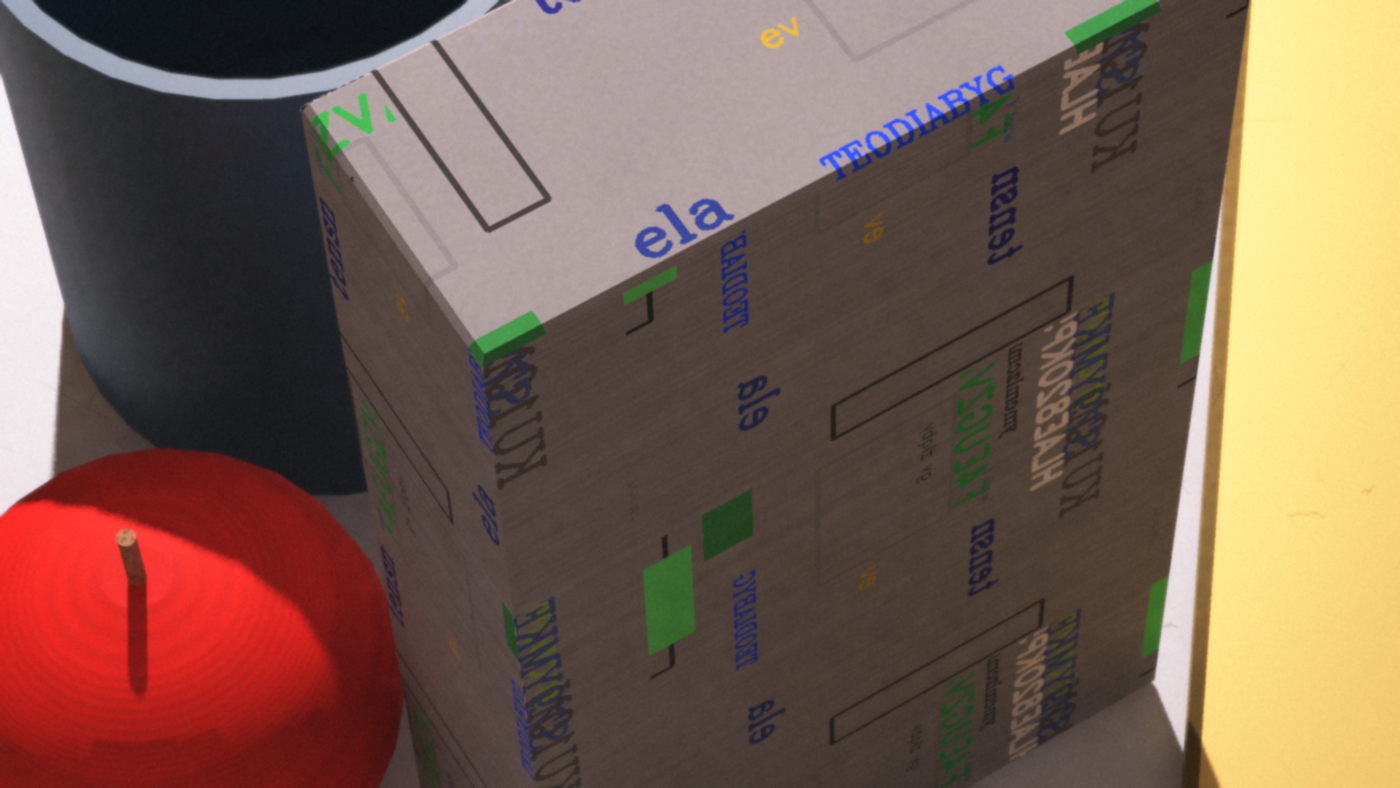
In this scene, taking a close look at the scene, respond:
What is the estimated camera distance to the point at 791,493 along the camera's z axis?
0.50m

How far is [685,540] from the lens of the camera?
0.49m

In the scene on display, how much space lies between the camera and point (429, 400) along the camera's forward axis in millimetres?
467

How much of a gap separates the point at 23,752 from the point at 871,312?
13.8cm

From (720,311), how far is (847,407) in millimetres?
37

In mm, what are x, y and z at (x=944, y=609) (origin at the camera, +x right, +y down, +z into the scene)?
(31, 27, 544)

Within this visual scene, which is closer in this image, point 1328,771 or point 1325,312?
point 1328,771

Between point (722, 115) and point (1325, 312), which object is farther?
point (1325, 312)

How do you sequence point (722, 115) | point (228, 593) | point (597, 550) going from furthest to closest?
point (228, 593)
point (597, 550)
point (722, 115)

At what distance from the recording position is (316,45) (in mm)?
658

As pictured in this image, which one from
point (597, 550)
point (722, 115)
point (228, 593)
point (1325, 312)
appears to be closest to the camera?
point (722, 115)

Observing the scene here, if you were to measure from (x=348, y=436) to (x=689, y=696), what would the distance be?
0.10 meters

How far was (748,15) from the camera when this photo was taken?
1.505 ft

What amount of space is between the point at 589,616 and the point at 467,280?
0.06m

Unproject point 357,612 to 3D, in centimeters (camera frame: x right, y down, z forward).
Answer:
(-4.4, 2.8, 55.9)

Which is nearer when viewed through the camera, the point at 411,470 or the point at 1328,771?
the point at 411,470

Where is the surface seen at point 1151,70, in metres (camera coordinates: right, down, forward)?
(0.049, -0.035, 0.468)

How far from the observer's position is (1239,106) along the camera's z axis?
2.098ft

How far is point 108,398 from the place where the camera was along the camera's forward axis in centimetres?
62.8

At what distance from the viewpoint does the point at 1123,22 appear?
45.7 centimetres

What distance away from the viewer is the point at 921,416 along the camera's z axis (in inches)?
19.68

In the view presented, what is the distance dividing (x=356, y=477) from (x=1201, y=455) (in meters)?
0.12

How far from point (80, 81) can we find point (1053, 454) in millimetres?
132
